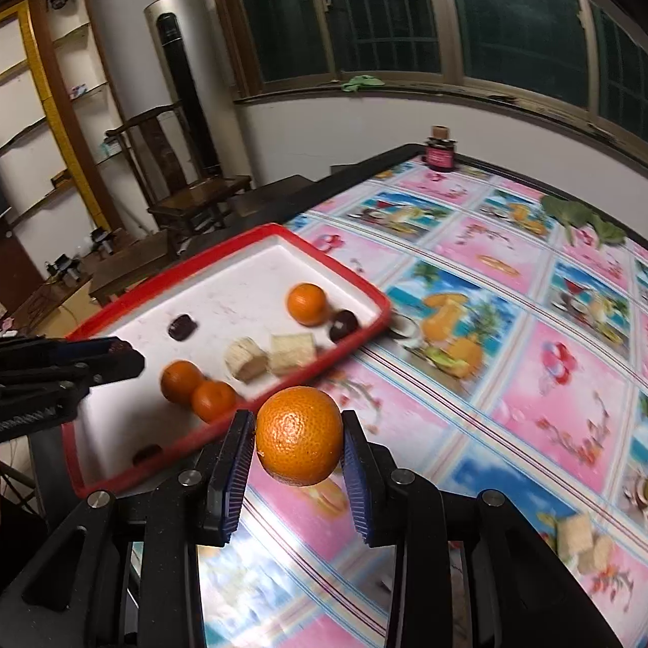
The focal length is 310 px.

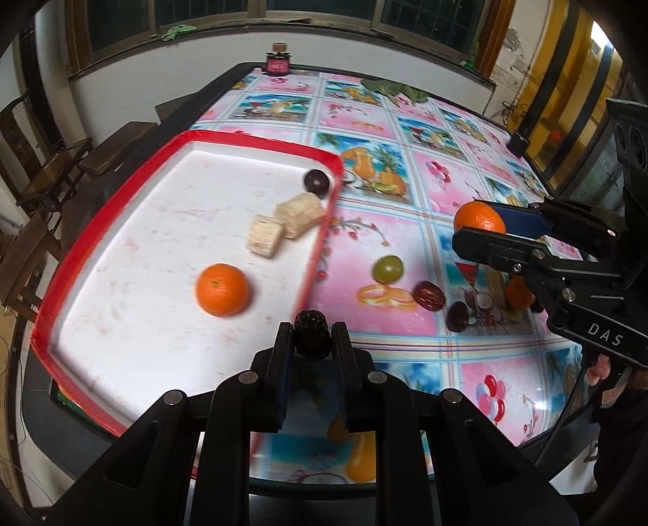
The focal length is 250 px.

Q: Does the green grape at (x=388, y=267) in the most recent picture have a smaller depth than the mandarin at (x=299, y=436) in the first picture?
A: no
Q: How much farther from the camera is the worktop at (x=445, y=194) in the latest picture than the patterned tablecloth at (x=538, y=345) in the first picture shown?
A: 6.8 centimeters
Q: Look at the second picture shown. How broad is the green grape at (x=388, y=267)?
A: approximately 2.8 centimeters
